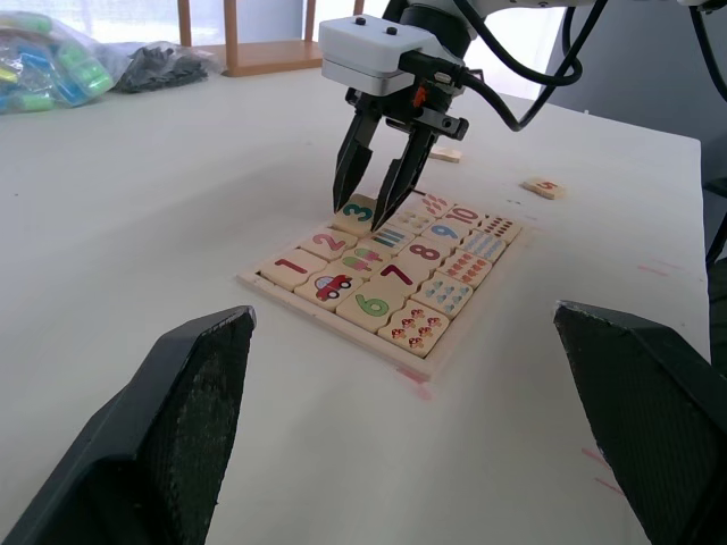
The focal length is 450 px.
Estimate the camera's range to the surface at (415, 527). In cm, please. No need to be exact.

16

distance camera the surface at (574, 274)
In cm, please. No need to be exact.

32

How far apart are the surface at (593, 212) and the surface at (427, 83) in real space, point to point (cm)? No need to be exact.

23

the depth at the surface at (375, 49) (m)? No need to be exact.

0.21

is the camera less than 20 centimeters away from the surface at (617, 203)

No

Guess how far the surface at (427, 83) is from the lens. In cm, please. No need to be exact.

28

